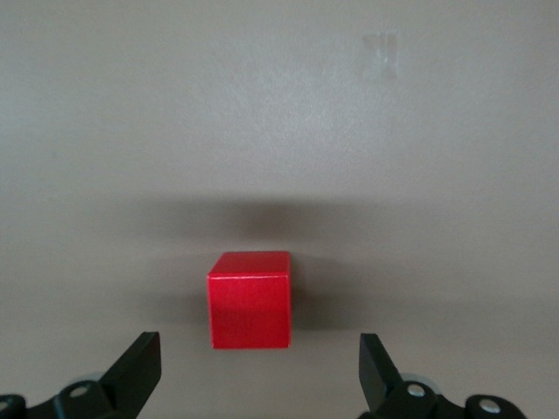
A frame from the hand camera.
**How wide is the red block, for grasping purposes, in inches?**
around 1.9 inches

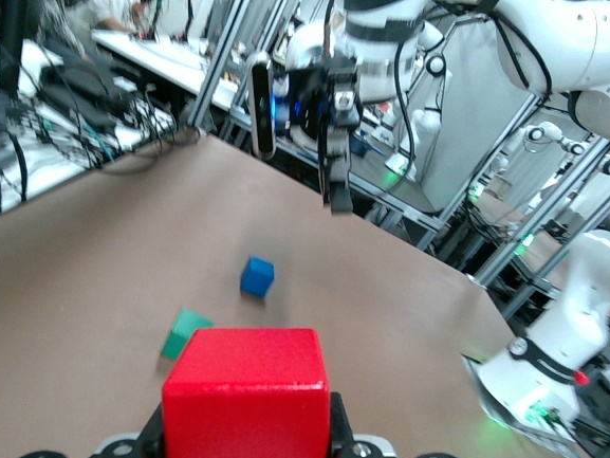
**How wide is the blue block at (257, 275), for grasping purposes, in inches?**
around 2.3 inches

